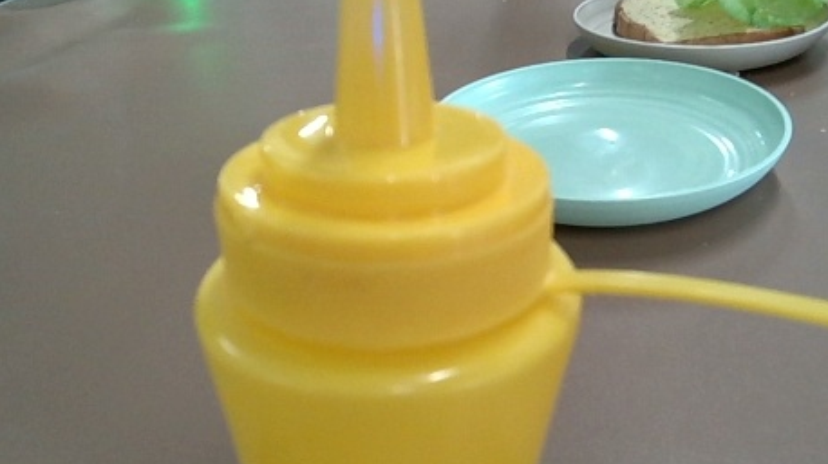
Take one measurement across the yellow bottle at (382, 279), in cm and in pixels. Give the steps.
Physical size ≈ 3.8 cm
Edge pixels: (199, 327), (551, 236)
Size in pixels = √((551 - 199)² + (327 - 236)²) = 364 px
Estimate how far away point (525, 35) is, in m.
0.621
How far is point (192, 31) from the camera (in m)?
0.719
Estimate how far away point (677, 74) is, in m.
0.448
